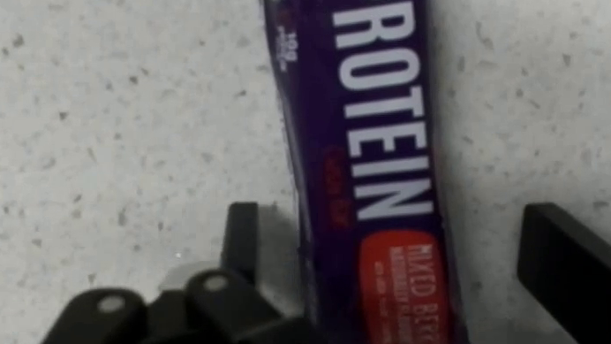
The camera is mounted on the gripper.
So which is further, the spot at <418, 48> or the spot at <27, 321>?
spot at <27, 321>
So which is further, the spot at <1, 160> or the spot at <387, 126>?
spot at <1, 160>
So which is further, the chocolate bar near <360, 124> or the spot at <35, 229>?
spot at <35, 229>
What's the distance from my viewpoint to the spot at <569, 102> in inches? Leave out the unit.
6.3
In this picture, how far from the camera is the spot at <549, 0> in inches? Leave out the unit.
6.0
What's the straight distance from the chocolate bar near <360, 124> over to the spot at <387, 126> in inches? Leave out the unit.
0.2
what is distance between the spot at <569, 102> and the spot at <27, 321>
Use inches. Leave out the unit.
6.1
